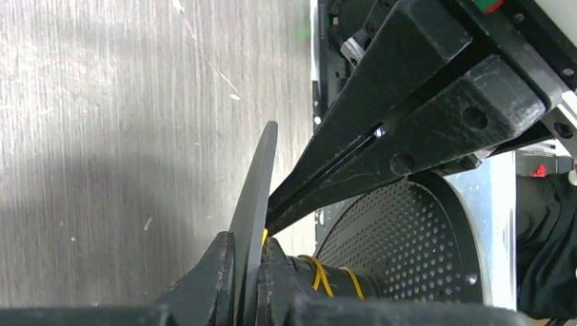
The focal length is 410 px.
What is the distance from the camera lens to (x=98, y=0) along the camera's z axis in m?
0.258

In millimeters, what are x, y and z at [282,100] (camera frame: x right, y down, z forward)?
(-7, -56, 375)

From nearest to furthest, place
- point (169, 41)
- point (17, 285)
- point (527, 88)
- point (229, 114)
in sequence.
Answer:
point (527, 88), point (17, 285), point (169, 41), point (229, 114)

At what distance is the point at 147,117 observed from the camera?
27.8cm

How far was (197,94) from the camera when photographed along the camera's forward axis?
1.013 feet

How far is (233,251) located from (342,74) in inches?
13.02

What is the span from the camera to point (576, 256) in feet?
3.184

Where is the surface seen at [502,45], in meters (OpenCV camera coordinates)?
(0.057, -0.031, 0.118)

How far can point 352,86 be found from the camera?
5.91 inches

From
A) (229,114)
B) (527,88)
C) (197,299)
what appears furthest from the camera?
(229,114)

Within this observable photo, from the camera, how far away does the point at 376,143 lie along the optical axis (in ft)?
0.503

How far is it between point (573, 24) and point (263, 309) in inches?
4.13

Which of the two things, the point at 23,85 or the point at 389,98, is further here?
the point at 23,85

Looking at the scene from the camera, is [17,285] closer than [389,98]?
No

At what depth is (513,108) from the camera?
0.117 meters

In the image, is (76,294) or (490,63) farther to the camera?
(76,294)

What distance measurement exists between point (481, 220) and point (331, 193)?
0.624 m

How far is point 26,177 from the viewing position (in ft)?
0.721

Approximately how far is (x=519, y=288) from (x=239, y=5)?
983 millimetres

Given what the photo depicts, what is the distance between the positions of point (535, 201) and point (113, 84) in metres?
0.946

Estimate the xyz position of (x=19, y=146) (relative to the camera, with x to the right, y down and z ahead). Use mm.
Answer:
(-152, -10, 218)

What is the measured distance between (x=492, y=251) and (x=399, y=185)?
0.663 meters

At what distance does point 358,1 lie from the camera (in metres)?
0.393
